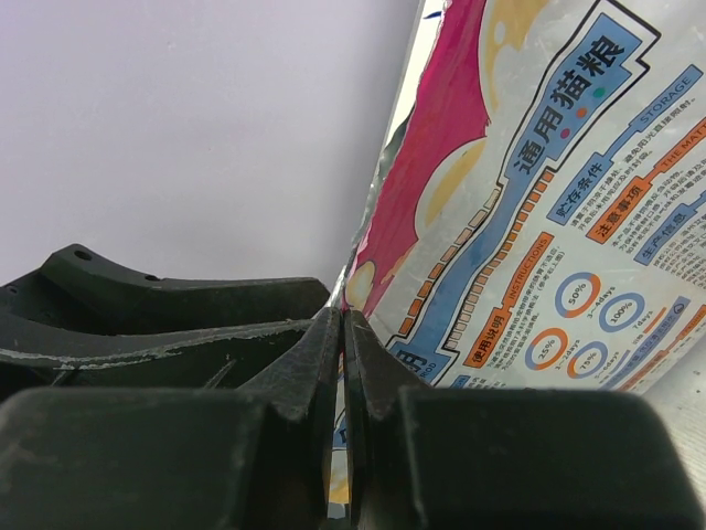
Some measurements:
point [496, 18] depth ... 11.6cm
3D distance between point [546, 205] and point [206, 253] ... 36.0cm
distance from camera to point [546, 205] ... 16.1cm
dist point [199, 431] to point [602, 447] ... 2.9cm
